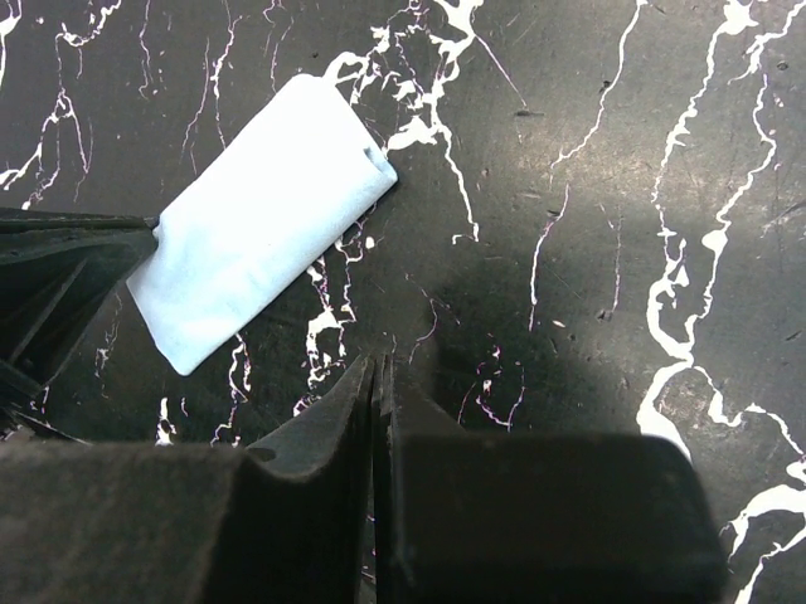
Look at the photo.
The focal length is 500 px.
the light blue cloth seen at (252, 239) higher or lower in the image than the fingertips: higher
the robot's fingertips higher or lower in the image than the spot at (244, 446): higher
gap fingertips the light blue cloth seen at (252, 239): 98 millimeters
